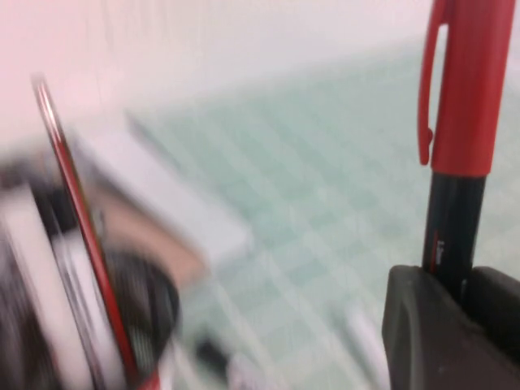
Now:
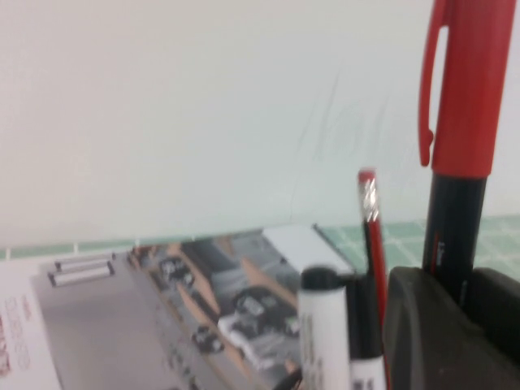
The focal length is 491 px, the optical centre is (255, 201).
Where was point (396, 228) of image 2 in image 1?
[219, 140]
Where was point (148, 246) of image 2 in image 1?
out of view
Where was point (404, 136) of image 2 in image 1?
[210, 55]
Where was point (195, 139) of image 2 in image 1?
out of view
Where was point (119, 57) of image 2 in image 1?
out of view
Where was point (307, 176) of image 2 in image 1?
[123, 106]
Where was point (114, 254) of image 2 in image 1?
out of view
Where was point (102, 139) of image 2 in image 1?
out of view
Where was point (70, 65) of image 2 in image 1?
out of view
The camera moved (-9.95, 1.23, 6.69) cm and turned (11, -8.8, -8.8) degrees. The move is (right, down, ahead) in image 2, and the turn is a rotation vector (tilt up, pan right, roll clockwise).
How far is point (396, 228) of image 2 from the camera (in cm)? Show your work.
Match in image 1: (219, 140)
Lens distortion: small
Without the rotation = (219, 140) rotated by (-11, 8.8, 8.8) degrees = (297, 235)
Parallax in x = 297 − 396 = -99 px
Pixels from centre = 297 − 255 = 42 px
Depth = (focal length × move right − pixels from centre × move ahead) ÷ parallax = (491 × (-9.95) − 42 × 6.69) ÷ (-99) = (-4885.45 − 280.98) ÷ (-99) = -5166.43 ÷ (-99) = 52.2 cm
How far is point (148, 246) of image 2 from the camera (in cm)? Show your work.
Match in image 1: out of view, so can't triangulate
Depth by eye ≈ 42.2 cm
